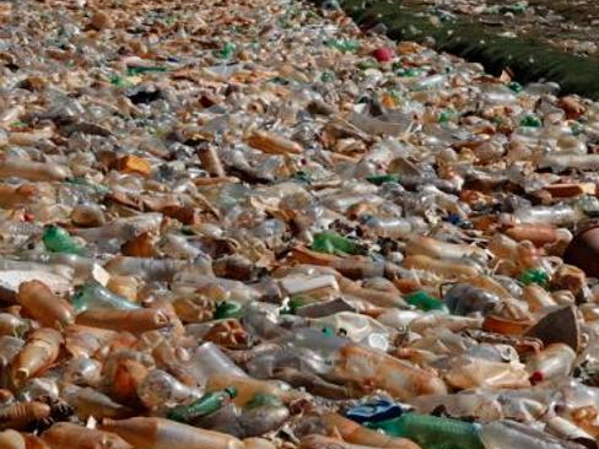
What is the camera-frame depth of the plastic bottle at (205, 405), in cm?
507.4
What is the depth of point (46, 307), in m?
6.297
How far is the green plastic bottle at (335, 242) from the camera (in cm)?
792.2
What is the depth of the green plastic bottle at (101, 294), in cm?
649.2
